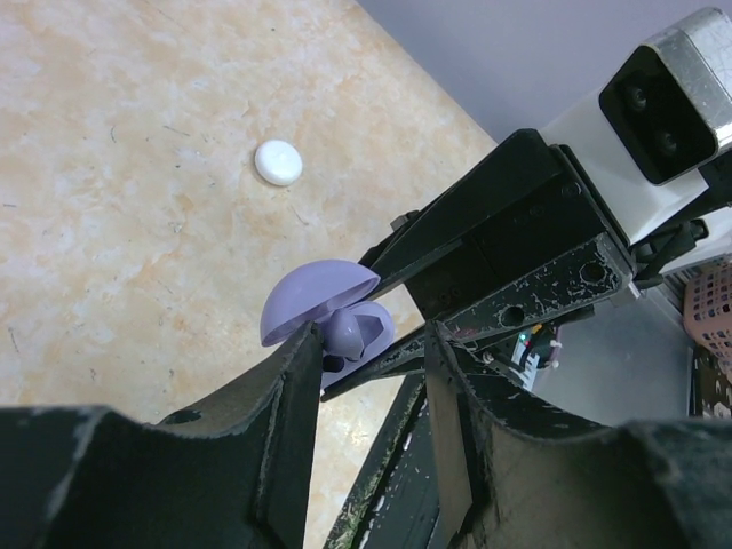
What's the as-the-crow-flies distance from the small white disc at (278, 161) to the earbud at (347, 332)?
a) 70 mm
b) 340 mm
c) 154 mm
b)
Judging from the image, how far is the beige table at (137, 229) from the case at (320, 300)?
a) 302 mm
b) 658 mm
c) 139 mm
a)
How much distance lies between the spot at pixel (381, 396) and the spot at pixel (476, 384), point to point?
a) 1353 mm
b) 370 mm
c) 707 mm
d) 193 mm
b)
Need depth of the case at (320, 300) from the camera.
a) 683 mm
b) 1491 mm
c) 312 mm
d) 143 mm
d)
